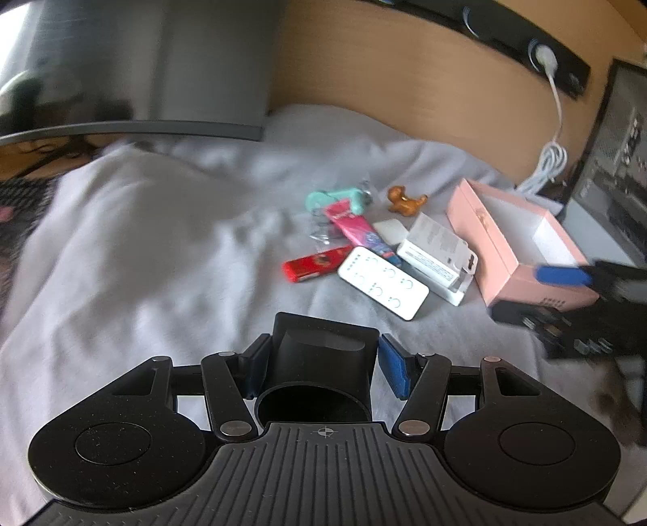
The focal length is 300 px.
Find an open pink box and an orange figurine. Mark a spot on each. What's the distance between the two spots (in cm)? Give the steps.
Open pink box: at (521, 247), depth ≈ 42.3 cm
Orange figurine: at (406, 199), depth ≈ 40.4 cm
Difference across the image ≈ 22.0 cm
Depth difference = 42.3 − 40.4 = 1.9 cm
Distance = √(difference across the image² + depth difference²) = √(22.0² + 1.9²) = 22.1 cm
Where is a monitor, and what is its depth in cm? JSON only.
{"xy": [133, 65], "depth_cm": 25.4}
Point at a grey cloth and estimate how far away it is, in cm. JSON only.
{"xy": [161, 243], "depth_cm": 25.6}
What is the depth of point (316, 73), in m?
0.391
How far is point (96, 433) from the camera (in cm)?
4.7
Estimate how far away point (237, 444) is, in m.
0.055
